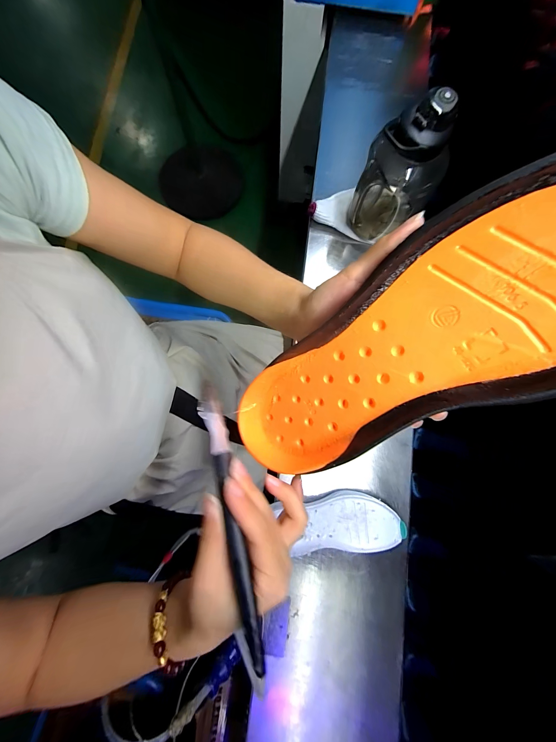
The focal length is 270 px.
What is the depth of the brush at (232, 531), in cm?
18.4
